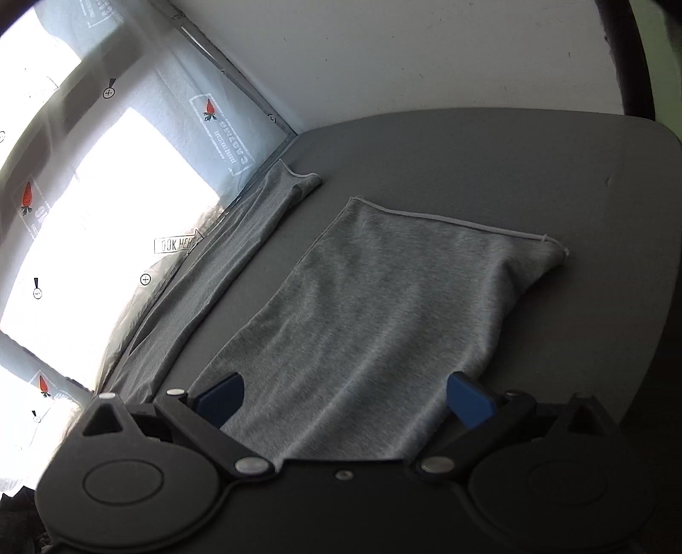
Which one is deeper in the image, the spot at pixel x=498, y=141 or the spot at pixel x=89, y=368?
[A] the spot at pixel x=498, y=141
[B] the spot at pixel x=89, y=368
B
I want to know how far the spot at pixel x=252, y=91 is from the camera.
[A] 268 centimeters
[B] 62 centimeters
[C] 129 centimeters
B
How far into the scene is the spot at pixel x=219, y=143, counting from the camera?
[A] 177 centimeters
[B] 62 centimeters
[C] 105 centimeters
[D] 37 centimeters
B
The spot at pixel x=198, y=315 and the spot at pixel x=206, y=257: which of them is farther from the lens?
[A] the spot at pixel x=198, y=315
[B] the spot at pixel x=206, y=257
B
